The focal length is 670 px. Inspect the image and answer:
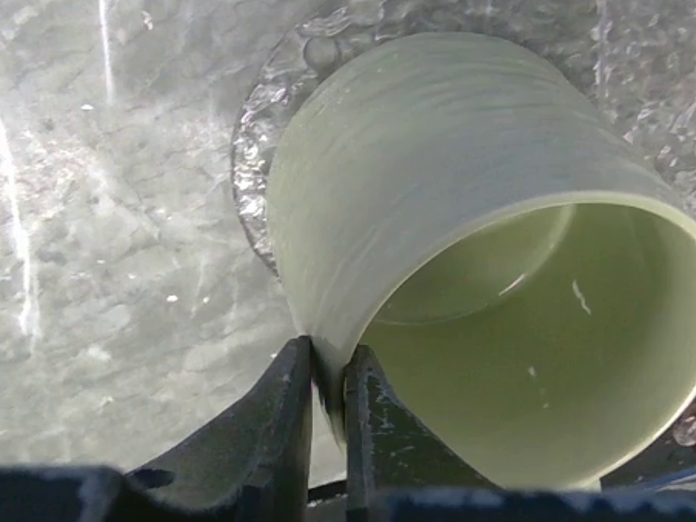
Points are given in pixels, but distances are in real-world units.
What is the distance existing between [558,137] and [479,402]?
0.274 ft

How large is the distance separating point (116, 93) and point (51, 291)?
0.07 meters

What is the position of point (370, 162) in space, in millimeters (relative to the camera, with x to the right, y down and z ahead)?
(5, -21, 144)

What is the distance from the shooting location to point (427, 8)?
7.29 inches

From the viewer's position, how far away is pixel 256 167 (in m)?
0.20

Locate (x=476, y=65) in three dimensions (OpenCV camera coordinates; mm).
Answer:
(31, -47, 160)

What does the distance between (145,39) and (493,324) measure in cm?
12.8

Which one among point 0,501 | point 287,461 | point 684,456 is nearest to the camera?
point 0,501

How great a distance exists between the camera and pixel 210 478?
0.07m

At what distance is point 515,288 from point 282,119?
0.288 ft

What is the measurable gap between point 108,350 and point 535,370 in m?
0.14

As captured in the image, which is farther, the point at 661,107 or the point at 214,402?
the point at 214,402

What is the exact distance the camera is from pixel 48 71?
0.580 ft

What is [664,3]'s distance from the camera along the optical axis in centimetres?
19.7

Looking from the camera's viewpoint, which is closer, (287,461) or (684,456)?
(287,461)

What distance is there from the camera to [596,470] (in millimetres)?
163

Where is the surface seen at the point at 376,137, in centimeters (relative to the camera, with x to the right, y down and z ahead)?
(0.6, -2.7, 14.8)

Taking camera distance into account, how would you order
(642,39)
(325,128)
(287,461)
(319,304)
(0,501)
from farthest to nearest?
(642,39) → (325,128) → (319,304) → (287,461) → (0,501)

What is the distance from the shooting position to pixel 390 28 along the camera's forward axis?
0.19 m

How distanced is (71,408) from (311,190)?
142mm

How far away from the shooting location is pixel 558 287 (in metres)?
0.20

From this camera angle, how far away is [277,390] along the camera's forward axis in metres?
0.11

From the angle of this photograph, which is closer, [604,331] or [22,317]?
[604,331]
